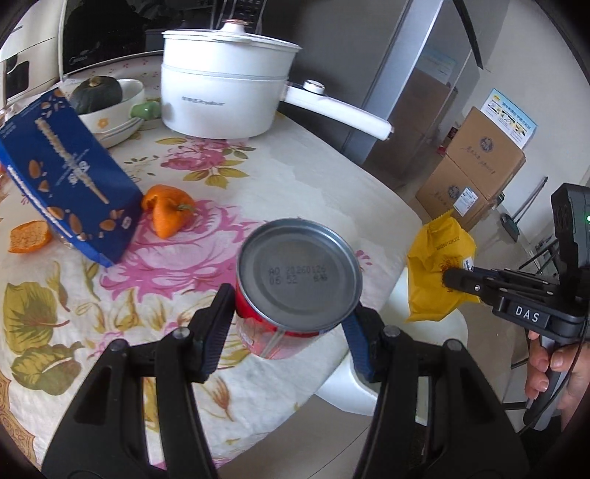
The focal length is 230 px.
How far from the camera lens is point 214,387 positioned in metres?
0.14

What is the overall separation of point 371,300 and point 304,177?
0.649 ft

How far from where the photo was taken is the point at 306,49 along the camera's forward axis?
0.48 meters

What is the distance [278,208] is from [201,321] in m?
0.20

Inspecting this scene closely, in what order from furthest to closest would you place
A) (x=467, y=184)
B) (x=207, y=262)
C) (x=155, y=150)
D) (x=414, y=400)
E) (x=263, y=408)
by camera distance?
(x=467, y=184), (x=155, y=150), (x=207, y=262), (x=263, y=408), (x=414, y=400)

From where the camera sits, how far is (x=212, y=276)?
0.639ft

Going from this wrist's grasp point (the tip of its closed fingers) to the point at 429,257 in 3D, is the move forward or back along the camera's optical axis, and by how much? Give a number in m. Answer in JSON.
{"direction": "forward", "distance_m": 0.033}

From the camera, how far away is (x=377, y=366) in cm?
6.5

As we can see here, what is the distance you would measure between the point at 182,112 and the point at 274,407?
37.0 centimetres

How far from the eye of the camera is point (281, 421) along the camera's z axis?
0.13 m

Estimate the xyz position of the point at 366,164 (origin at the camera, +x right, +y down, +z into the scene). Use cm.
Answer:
(20.4, -16.9, 52.7)

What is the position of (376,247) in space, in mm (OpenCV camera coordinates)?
(118, 20, 275)

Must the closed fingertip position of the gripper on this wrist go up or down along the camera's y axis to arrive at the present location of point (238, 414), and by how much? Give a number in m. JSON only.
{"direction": "down", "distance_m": 0.101}

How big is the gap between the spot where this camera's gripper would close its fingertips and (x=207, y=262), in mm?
102

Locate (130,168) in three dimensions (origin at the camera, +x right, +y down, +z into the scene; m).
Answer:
(-0.211, -0.086, 0.248)

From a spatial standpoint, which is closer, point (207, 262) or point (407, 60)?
point (207, 262)

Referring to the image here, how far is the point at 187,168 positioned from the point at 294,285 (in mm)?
259

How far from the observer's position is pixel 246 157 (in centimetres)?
32.5

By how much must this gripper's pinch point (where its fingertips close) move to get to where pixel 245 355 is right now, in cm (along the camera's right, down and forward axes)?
(-3.1, 6.3, 2.7)

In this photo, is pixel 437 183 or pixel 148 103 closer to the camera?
pixel 148 103

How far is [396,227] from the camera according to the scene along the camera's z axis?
1.026 feet

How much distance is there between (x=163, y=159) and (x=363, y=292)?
1.014ft

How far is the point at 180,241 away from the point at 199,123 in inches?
7.51

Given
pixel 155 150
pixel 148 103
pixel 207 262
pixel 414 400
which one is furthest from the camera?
pixel 155 150

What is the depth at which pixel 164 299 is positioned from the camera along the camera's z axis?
0.17 meters

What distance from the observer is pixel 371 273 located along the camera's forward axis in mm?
245

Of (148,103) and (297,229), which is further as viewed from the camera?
(148,103)
